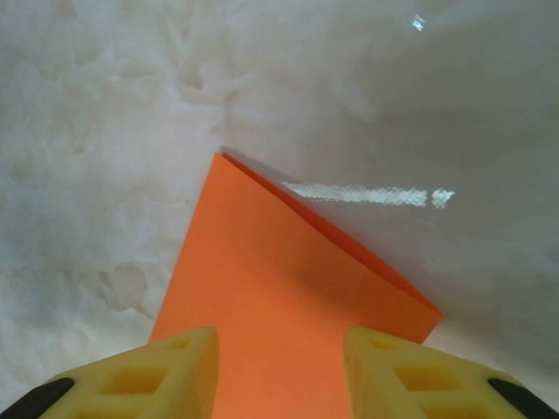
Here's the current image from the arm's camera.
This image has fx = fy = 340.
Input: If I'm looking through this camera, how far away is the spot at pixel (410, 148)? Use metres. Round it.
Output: 0.10m.
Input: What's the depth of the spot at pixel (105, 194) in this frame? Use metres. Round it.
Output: 0.17m.
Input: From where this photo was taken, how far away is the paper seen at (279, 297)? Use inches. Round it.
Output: 5in.
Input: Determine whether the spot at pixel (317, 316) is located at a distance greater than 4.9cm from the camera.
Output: Yes.
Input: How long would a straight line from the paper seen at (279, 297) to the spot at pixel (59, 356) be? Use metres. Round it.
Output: 0.18m.
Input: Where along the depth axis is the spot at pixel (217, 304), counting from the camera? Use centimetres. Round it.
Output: 14cm.
